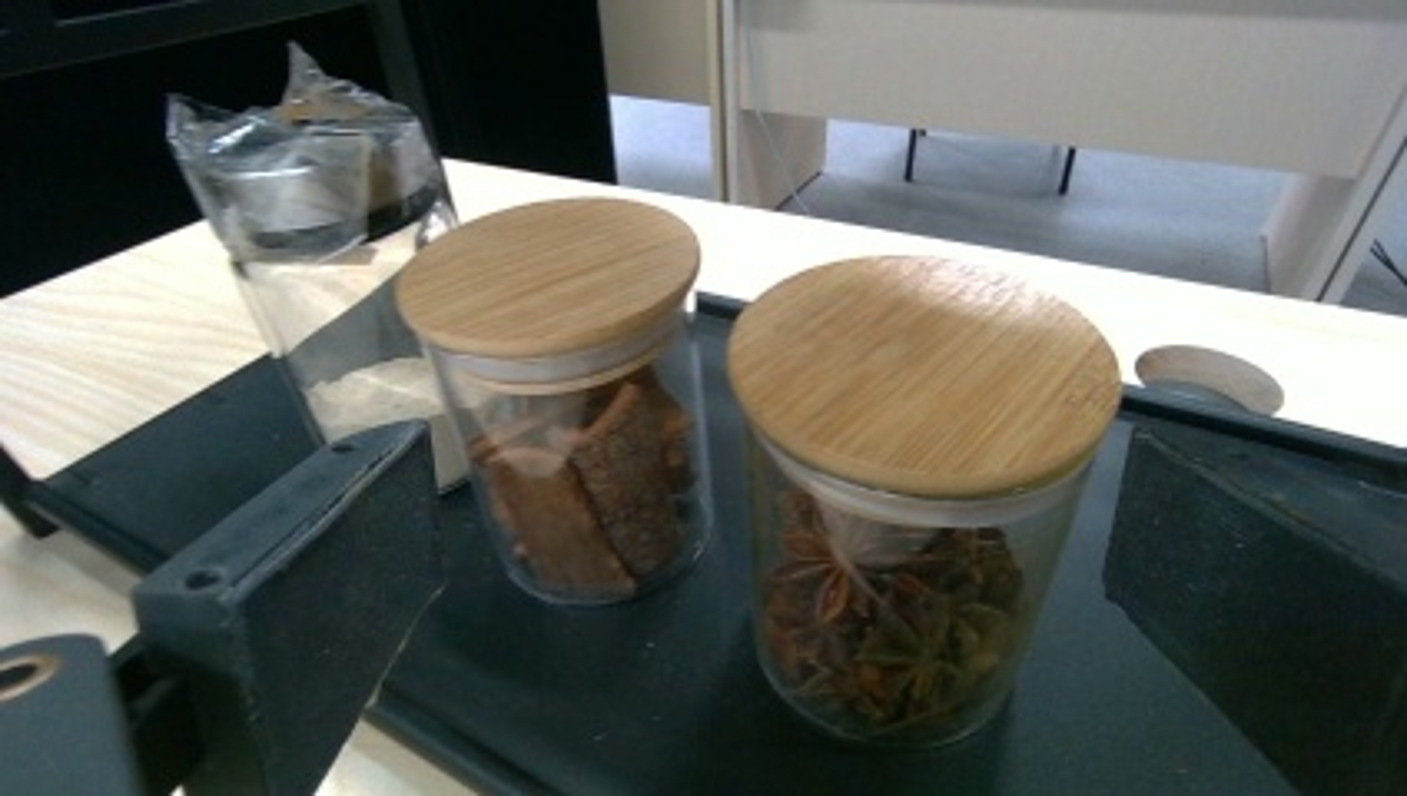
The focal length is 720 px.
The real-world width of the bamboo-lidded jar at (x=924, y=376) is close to 5.4 cm.
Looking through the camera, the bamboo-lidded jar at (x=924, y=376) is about 12.3 cm away.
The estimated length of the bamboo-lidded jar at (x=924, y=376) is 10.4 cm.
